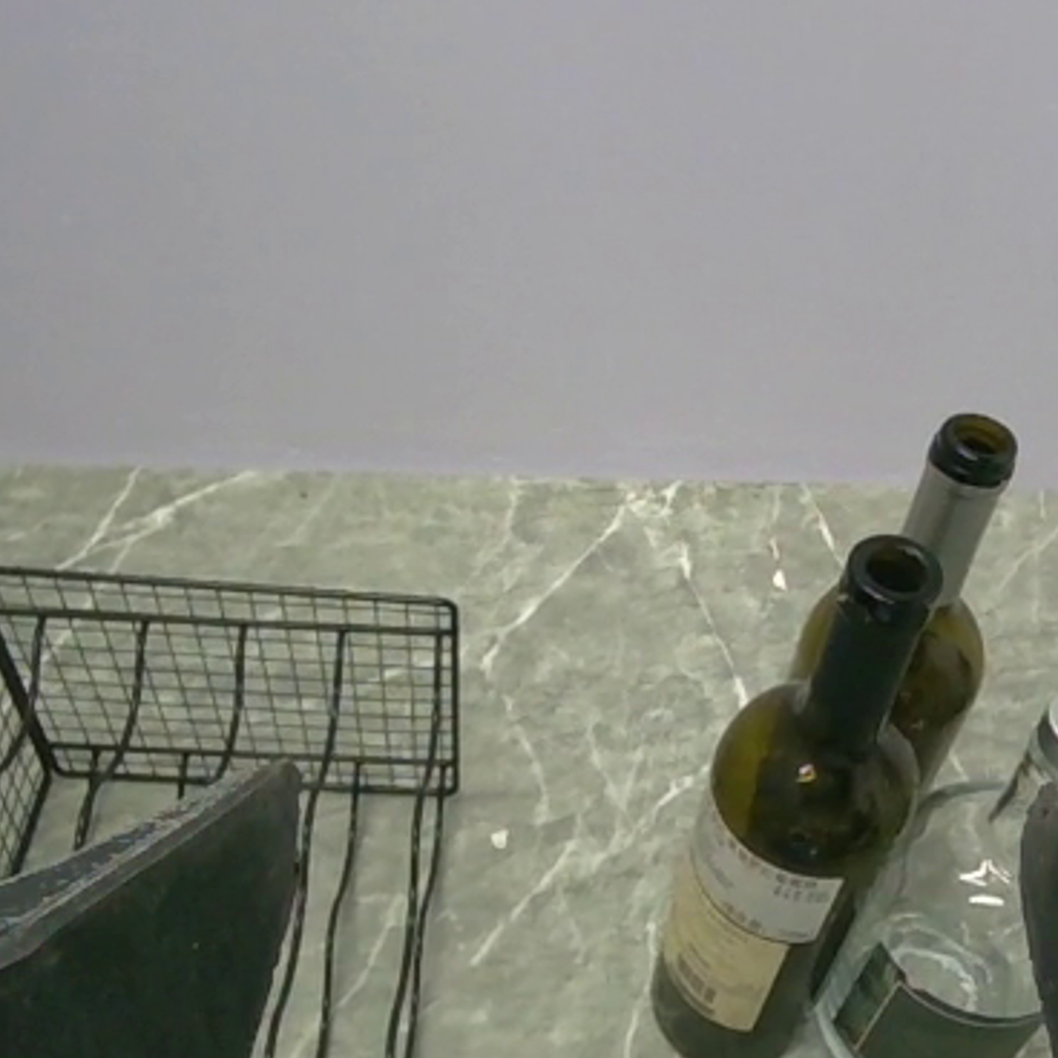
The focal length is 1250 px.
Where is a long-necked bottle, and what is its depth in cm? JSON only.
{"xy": [809, 792], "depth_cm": 41.9}
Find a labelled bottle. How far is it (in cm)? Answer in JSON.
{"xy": [930, 1013], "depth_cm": 48.6}
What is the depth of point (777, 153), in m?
0.66
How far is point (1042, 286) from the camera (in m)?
0.75
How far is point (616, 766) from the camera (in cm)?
66.2
